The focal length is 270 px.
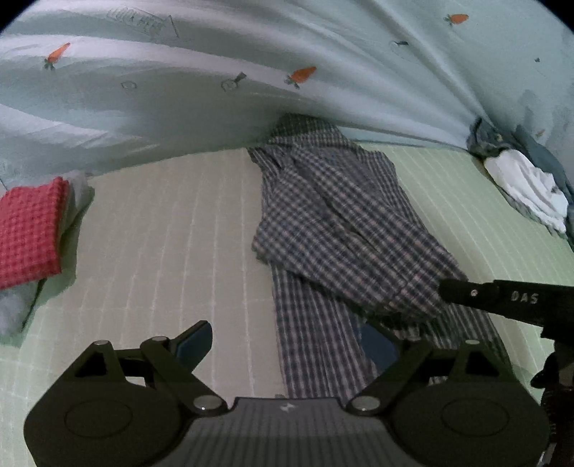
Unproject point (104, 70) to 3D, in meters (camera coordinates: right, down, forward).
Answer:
(-0.318, -0.316, 0.295)

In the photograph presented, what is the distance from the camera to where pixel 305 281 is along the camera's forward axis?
0.948 feet

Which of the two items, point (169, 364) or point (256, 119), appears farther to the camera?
point (256, 119)

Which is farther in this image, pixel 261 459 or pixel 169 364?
pixel 169 364

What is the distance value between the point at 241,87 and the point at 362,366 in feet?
1.52

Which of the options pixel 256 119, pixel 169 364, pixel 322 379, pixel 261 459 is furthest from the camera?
pixel 256 119

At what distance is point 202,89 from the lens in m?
0.39

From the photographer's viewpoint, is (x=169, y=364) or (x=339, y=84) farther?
(x=339, y=84)

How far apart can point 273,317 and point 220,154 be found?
0.36 meters

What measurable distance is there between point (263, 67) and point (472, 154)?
598 mm

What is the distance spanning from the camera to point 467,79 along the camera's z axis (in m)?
0.43

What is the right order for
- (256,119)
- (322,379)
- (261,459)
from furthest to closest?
(256,119) > (322,379) > (261,459)

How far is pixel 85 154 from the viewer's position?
410 millimetres

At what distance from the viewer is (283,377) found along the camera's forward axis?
0.23 meters

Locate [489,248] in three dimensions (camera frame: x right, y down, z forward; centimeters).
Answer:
(34.4, -0.6, 35.4)

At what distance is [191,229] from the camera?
1.162ft

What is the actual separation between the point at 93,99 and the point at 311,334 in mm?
537

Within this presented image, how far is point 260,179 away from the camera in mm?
431

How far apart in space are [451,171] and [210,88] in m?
0.53

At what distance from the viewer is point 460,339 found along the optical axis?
0.23m

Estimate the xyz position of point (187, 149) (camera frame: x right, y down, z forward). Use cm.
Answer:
(-20.2, -20.8, 48.2)

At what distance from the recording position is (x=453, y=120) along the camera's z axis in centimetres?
53.0

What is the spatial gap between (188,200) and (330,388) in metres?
0.34
